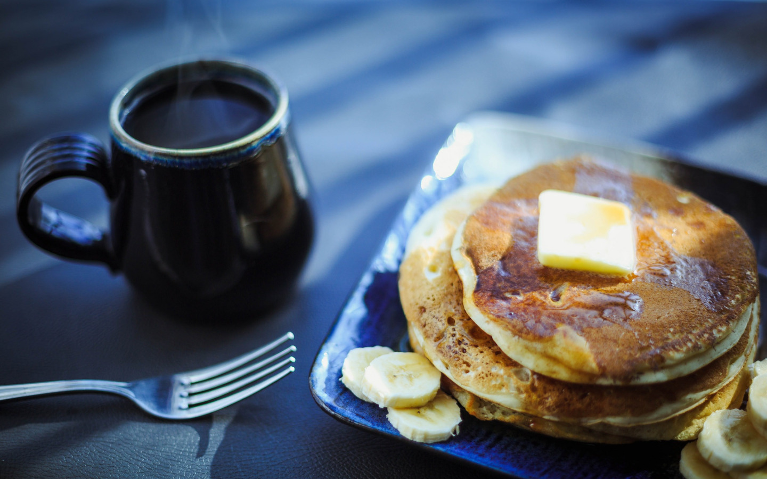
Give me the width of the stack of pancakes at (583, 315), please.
Around 13.5 centimetres
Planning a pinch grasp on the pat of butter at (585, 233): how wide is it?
Around 4.0 centimetres
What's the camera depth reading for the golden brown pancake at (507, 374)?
Around 27.9 centimetres
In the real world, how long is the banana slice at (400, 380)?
Around 2.9 centimetres
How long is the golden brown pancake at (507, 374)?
Around 11.4 centimetres
